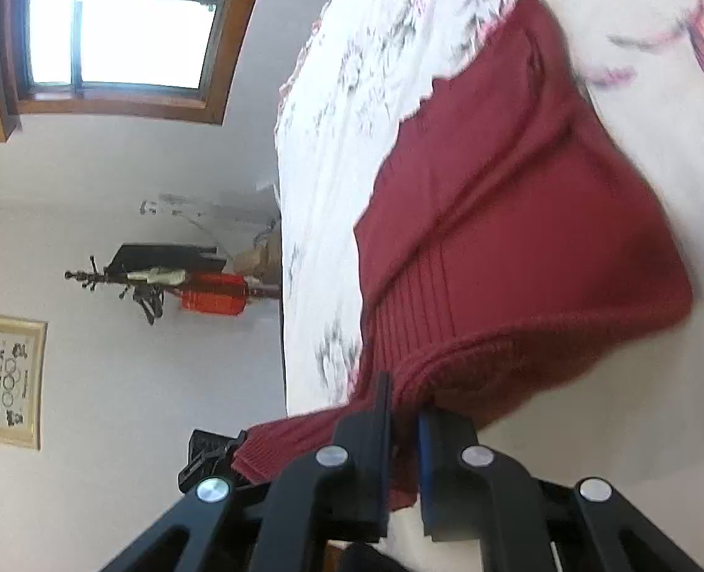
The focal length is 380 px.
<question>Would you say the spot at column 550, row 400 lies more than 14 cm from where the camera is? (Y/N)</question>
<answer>Y</answer>
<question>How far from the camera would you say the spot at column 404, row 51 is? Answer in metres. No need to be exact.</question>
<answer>0.61 m</answer>
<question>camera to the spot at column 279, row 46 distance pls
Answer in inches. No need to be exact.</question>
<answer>71 in</answer>
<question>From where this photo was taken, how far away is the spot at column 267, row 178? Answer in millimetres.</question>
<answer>2755 mm</answer>
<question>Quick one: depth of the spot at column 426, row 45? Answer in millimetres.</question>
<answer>524 mm</answer>
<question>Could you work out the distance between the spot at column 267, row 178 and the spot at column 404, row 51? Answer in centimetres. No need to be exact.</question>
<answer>230 cm</answer>
